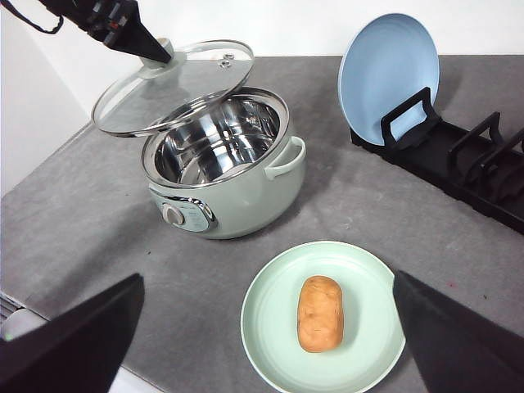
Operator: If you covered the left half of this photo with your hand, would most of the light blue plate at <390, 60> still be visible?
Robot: Yes
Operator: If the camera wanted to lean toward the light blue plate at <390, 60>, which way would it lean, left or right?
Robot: Right
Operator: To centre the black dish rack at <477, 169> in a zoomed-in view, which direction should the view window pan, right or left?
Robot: Right
